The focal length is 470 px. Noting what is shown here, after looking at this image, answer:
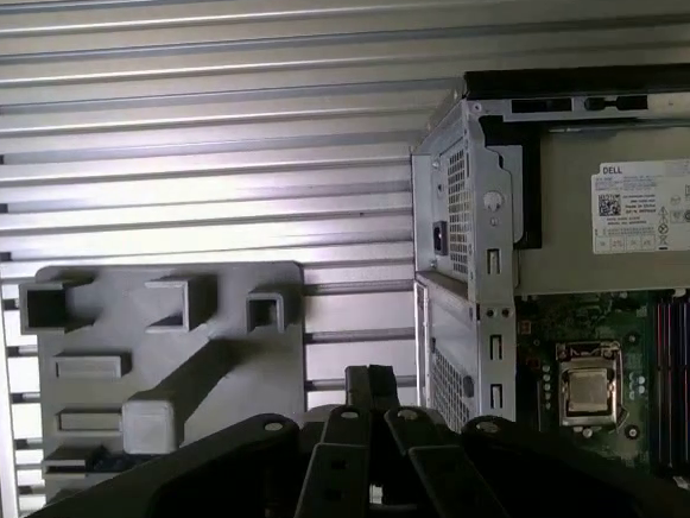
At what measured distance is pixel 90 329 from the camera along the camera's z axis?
1.224 feet

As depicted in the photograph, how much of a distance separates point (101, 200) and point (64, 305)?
0.09 meters

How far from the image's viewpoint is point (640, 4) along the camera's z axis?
0.36 meters

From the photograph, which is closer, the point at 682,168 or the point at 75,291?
the point at 682,168

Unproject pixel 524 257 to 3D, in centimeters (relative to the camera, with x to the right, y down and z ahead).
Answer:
(8.4, -0.1, 22.3)

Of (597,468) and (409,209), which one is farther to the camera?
(409,209)

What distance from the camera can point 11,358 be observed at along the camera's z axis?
1.253 feet

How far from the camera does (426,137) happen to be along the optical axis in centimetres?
30.0

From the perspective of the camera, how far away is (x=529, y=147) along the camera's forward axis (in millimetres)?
208

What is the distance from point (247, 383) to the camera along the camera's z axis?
0.38 m

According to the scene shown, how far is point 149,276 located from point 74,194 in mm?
92

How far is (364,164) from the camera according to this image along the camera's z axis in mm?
372

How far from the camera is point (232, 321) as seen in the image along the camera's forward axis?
37.4 centimetres

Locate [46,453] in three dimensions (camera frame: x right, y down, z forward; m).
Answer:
(-0.246, 0.160, 0.378)

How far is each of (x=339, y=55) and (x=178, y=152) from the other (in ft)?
0.49

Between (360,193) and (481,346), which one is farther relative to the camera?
(360,193)

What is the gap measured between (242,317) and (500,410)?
0.731 feet
